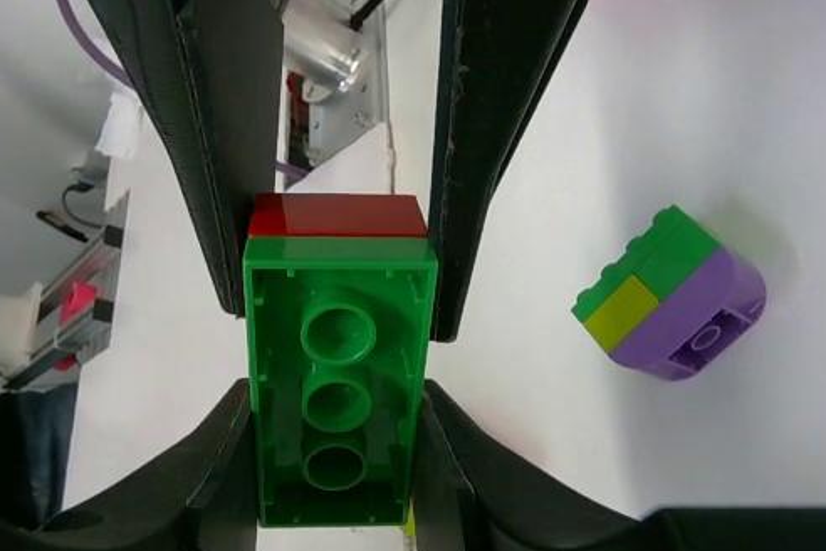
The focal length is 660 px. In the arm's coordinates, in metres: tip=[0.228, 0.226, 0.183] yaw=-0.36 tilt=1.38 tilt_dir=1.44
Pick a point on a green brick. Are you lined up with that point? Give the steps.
Green brick: at (338, 306)
Where the gripper would land if lowered straight down: (705, 481)
Offset right in the image ≈ 0.033 m, ignoring height (the point only appears left of the landing spot because of the viewpoint)
Offset up in the image ≈ 0.003 m
Image right, in the arm's axes = (cos(yaw), sin(yaw)) = (cos(-0.36), sin(-0.36)) = (0.936, -0.352)
Image up, in the arm's axes = (-sin(yaw), cos(yaw)) = (0.352, 0.936)
Move = offset right * image right + offset up * image up = 0.033 * (0.936, -0.352) + 0.003 * (0.352, 0.936) = (0.032, -0.009) m
Goal = tip + move = (0.228, 0.226) + (0.032, -0.009) = (0.260, 0.217) m
Length of the move = sqrt(0.032^2 + (-0.009)^2) = 0.033 m
Lined up (within 0.02 m)? 0.033 >= 0.02, so no
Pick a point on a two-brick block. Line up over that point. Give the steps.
Two-brick block: at (669, 306)
Where the gripper would land if lowered straight down: (705, 481)
Offset right in the image ≈ 0.013 m, ignoring height (the point only appears left of the landing spot because of the viewpoint)
Offset up in the image ≈ 0.065 m
Image right, in the arm's axes = (cos(yaw), sin(yaw)) = (cos(-0.36), sin(-0.36)) = (0.936, -0.352)
Image up, in the arm's axes = (-sin(yaw), cos(yaw)) = (0.352, 0.936)
Move = offset right * image right + offset up * image up = 0.013 * (0.936, -0.352) + 0.065 * (0.352, 0.936) = (0.035, 0.056) m
Goal = tip + move = (0.228, 0.226) + (0.035, 0.056) = (0.263, 0.282) m
Length of the move = sqrt(0.035^2 + 0.056^2) = 0.066 m
Lined up to begin with (within 0.02 m)? 0.066 >= 0.02, so no
